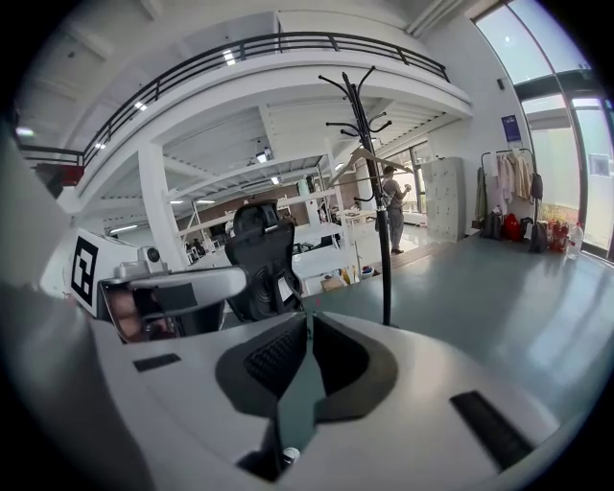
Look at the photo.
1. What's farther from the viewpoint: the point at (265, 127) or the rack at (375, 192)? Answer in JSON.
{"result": "point at (265, 127)"}
